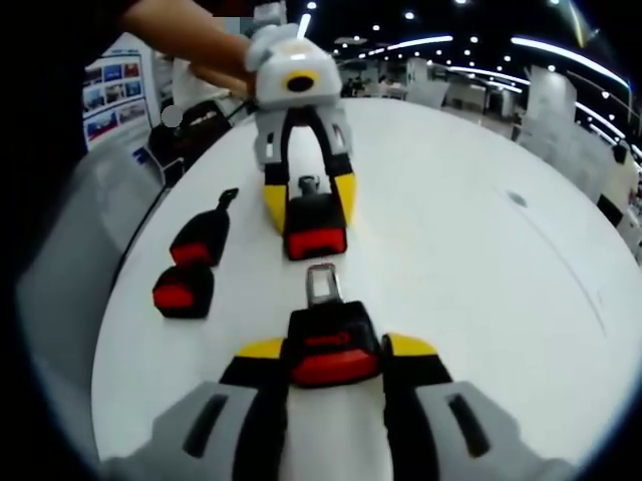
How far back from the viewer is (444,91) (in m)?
0.940

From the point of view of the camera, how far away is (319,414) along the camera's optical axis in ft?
0.298

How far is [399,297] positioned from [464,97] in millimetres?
6375

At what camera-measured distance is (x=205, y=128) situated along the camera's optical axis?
869 millimetres

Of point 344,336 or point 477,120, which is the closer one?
point 344,336

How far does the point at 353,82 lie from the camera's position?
15.140ft

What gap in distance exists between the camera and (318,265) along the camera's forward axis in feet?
0.548

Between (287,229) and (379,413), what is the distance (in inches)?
5.75

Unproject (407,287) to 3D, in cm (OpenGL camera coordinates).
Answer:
(6.0, -3.2, -15.0)

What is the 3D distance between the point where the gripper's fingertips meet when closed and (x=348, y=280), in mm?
50

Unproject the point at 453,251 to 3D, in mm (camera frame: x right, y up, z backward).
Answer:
(116, -5, -172)

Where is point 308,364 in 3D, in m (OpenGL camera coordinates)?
(-0.010, -0.057, -0.090)

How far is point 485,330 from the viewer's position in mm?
113

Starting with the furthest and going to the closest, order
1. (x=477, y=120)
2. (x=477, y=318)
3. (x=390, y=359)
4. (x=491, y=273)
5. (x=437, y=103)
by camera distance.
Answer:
(x=477, y=120) > (x=437, y=103) > (x=491, y=273) > (x=477, y=318) > (x=390, y=359)

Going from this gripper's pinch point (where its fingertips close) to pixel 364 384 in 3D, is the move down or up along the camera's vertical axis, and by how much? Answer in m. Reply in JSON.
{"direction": "down", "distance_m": 0.020}

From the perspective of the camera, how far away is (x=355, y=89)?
468.2 cm

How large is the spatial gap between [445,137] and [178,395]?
70.3 cm

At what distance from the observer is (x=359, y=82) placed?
15.088 feet

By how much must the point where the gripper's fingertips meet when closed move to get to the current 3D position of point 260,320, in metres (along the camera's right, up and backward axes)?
(-0.053, 0.008, -0.014)

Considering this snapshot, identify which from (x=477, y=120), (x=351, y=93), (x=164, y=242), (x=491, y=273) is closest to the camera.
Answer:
(x=491, y=273)

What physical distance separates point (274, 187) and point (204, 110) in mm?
1105

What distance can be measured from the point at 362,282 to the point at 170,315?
0.161m

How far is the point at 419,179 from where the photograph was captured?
10.77 inches

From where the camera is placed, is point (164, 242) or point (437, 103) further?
point (437, 103)

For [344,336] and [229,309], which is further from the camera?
[229,309]

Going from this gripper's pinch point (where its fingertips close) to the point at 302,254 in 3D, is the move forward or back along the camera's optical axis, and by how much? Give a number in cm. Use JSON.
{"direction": "forward", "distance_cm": 4.4}

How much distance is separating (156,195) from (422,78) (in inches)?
258.70
